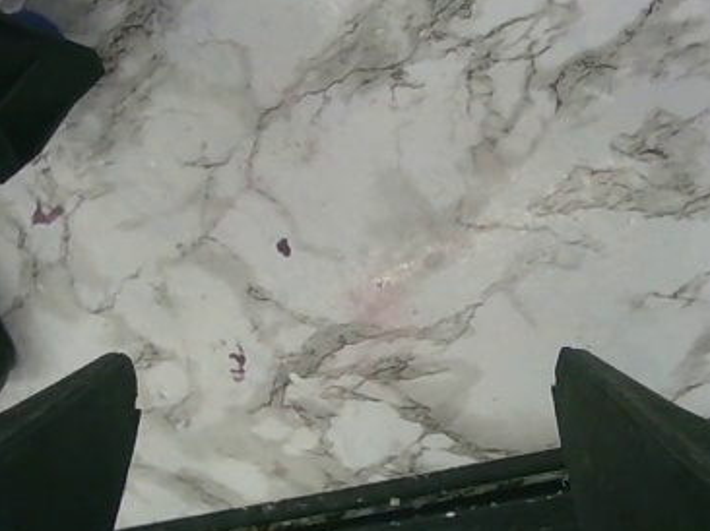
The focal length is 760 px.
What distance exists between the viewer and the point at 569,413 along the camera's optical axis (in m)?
0.135

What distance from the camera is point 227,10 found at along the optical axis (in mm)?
323

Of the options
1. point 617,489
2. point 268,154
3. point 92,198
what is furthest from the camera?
point 92,198

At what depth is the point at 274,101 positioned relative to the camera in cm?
33.5

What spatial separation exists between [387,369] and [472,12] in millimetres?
175

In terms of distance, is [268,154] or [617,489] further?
[268,154]

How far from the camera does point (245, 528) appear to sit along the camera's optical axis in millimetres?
479

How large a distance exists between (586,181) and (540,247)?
3.5cm

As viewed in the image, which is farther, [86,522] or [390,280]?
[390,280]

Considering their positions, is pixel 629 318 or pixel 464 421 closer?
pixel 629 318

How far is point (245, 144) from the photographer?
35.0 centimetres

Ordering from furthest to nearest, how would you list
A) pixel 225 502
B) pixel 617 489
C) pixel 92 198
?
pixel 225 502, pixel 92 198, pixel 617 489

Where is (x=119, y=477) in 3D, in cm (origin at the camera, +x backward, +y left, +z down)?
(-13.7, 4.2, 3.8)

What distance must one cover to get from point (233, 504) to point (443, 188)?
0.854 ft

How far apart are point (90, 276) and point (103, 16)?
148 millimetres

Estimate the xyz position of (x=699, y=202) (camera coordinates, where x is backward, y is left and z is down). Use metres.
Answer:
(-0.282, -0.130, -0.024)

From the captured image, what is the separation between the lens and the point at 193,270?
15.64 inches

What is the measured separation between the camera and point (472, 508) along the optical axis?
39.8 cm

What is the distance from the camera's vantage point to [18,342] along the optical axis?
481 mm

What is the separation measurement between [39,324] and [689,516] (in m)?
0.446

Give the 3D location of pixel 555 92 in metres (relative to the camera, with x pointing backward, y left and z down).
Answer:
(-0.285, -0.076, -0.065)

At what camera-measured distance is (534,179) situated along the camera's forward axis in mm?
304

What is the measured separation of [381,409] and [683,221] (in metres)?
0.177
